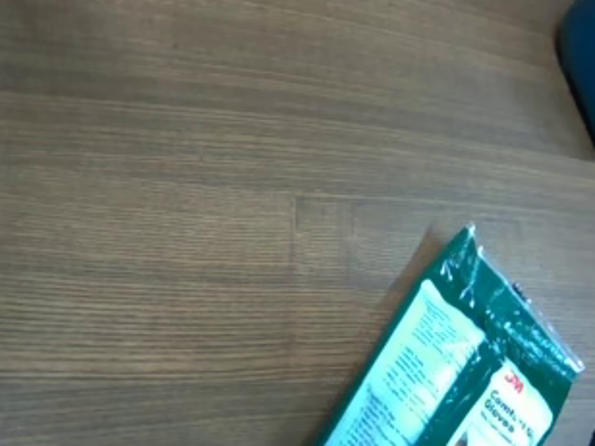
> How far into the scene is the spot at (122, 251), counting from the camera? Write numbers in words.
thirty centimetres
> Depth reading at the spot at (74, 226)? Write numbers in words.
thirty centimetres
> What distance separates the spot at (588, 205) from the camera? Write numbers in words.
forty-five centimetres
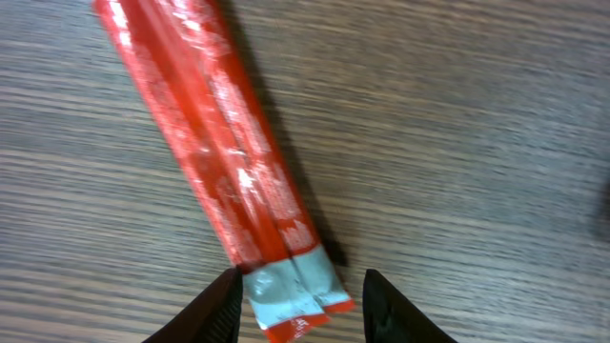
> How far into the scene is the spot at (492, 221), counting from the camera? Write numbers in words.
ten centimetres
> Depth reading at the spot at (164, 275)? Write numbers in words.
eleven centimetres
> What distance separates the spot at (407, 262) from the camera? Write numbers in words.
ten centimetres
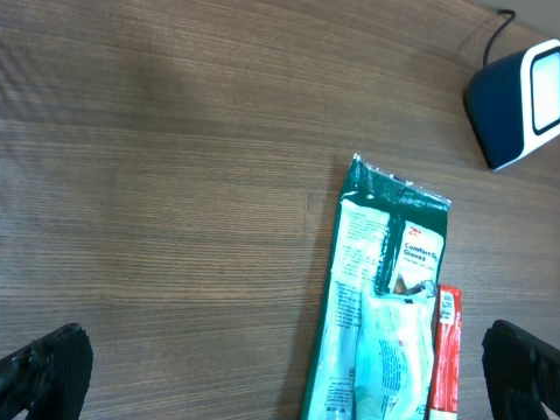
> How far into the scene is the spot at (253, 230), counting from the camera? Write numbers in words.
thirty-three centimetres
> Depth reading at the spot at (29, 75)? Write numbers in words.
twenty-eight centimetres
> What distance separates the spot at (2, 243) from the camera? Write numbers in words.
twenty-six centimetres
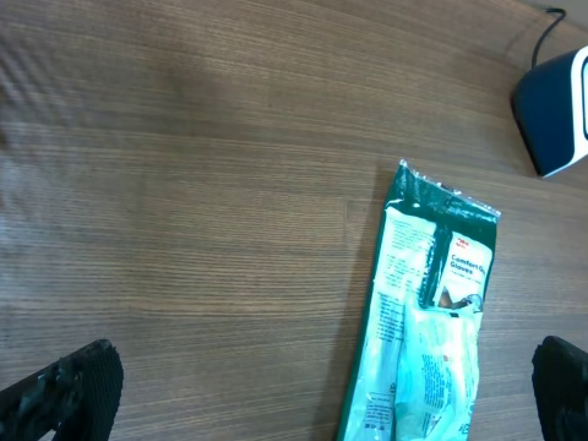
> How far into the scene is the spot at (213, 374), counting from the camera? Write numbers in words.
twenty-nine centimetres
> Depth reading at the spot at (544, 195)? Write numbers in words.
forty-four centimetres
> What distance separates the spot at (132, 181) from the camera? Write numbers in words.
twenty-nine centimetres
